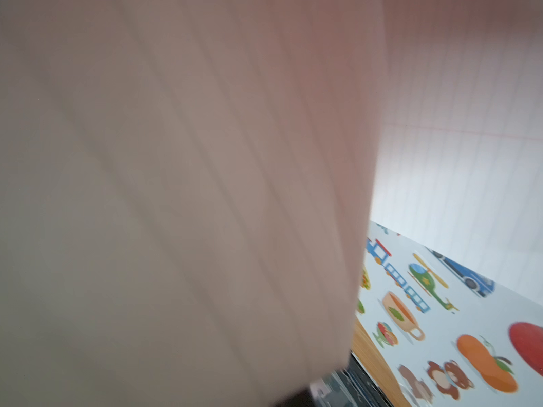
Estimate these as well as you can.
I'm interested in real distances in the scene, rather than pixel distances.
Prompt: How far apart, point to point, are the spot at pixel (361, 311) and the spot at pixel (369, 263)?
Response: 8 centimetres

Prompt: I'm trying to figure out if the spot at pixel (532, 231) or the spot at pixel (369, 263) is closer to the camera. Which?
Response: the spot at pixel (532, 231)

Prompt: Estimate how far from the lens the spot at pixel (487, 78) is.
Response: 11 centimetres

